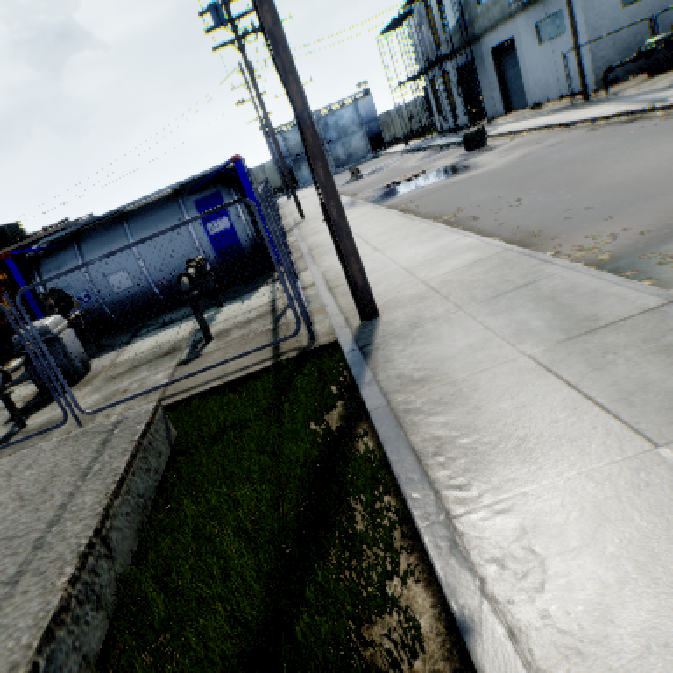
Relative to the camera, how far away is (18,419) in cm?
919

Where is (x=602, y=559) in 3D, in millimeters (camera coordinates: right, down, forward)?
(1329, 1145, 2896)

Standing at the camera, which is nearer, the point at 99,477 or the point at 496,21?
the point at 99,477

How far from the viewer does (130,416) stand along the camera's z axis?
6.08 meters

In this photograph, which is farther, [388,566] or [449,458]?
[449,458]

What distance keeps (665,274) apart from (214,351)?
6.41 meters

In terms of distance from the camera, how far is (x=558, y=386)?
4648mm

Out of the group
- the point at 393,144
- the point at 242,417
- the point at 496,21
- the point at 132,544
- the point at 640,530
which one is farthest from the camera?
the point at 393,144

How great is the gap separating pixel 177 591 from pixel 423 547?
5.84ft

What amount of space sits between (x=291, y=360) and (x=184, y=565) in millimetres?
4175

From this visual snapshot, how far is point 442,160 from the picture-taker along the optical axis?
28514 mm

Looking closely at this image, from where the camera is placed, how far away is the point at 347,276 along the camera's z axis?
25.9 ft

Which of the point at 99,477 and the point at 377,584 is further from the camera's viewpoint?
the point at 99,477

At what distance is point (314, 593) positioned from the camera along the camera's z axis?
3.42m

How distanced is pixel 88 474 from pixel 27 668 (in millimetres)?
2359

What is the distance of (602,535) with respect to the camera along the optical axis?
10.0 feet

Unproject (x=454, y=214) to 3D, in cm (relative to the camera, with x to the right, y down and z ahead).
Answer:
(275, -284, 1414)

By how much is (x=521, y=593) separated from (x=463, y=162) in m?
23.4

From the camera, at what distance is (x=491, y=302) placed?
23.0 ft

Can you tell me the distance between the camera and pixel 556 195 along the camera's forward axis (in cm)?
1216

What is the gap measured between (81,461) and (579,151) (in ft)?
50.2

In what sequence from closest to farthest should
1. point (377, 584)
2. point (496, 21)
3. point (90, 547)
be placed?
1. point (377, 584)
2. point (90, 547)
3. point (496, 21)

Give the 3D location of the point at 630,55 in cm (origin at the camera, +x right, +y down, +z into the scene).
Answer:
(1308, -1255, 2819)
